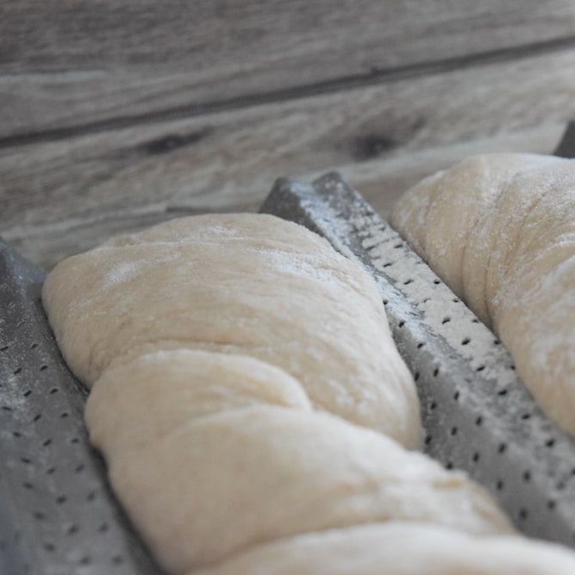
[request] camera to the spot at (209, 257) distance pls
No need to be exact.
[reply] 0.29 m
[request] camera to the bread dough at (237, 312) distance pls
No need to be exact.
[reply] 0.27 m
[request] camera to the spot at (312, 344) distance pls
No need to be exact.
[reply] 0.26 m
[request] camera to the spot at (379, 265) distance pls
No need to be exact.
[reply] 0.31 m
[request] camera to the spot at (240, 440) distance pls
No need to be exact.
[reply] 0.24 m
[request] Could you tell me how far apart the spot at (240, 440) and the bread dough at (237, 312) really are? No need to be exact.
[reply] 0.04 m
